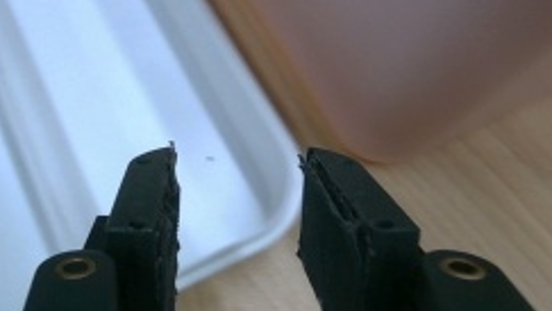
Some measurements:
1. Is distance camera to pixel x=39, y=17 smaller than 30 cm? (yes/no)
Yes.
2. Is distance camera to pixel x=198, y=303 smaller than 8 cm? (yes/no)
No.
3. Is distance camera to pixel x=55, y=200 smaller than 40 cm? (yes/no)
Yes.
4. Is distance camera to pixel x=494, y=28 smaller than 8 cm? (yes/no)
No.
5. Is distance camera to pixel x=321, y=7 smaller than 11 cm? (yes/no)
No.
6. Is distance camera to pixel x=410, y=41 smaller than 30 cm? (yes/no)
Yes.
